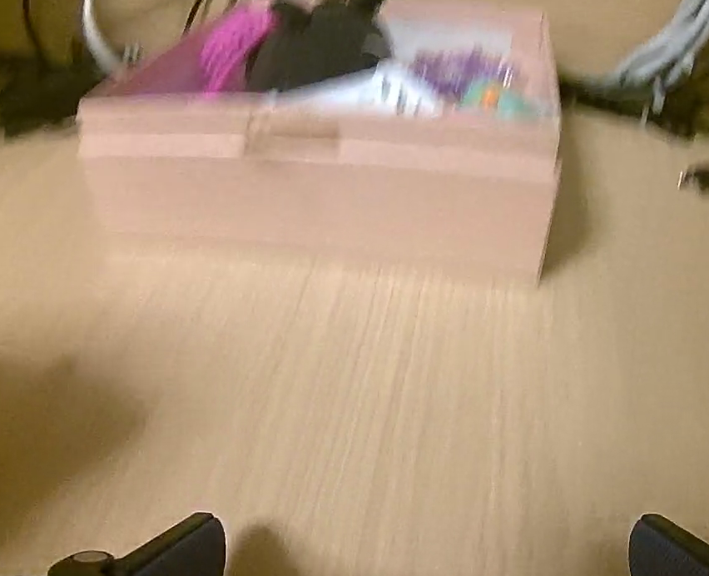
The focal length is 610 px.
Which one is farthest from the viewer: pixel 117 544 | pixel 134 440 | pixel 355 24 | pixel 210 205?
pixel 355 24

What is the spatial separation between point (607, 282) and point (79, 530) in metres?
0.211

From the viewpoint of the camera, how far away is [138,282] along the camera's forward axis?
0.246m

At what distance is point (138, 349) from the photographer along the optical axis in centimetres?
21.5

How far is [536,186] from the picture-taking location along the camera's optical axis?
21.0 cm

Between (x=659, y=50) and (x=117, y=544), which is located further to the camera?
(x=659, y=50)

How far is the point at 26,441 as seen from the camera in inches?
7.37

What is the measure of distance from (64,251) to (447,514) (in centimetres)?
21.0

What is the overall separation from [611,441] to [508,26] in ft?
0.826

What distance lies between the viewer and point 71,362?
213mm

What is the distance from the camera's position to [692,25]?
1.035 ft

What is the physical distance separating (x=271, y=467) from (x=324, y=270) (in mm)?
91

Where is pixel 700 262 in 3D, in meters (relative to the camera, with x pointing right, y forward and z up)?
(0.153, 0.249, 0.015)

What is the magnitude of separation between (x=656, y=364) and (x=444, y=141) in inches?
4.23

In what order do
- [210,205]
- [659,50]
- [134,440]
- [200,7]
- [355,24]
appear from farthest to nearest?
[200,7]
[659,50]
[355,24]
[210,205]
[134,440]

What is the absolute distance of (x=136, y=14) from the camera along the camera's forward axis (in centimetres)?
42.7

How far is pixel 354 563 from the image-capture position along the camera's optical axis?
15.2cm

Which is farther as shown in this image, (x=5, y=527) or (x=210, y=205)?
(x=210, y=205)

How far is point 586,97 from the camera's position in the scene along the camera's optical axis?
0.379 meters

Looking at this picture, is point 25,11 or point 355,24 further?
point 25,11

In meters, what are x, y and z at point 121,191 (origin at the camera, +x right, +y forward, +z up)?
(-0.098, 0.251, 0.043)

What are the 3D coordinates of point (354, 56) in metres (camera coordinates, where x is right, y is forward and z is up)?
(-0.002, 0.279, 0.108)
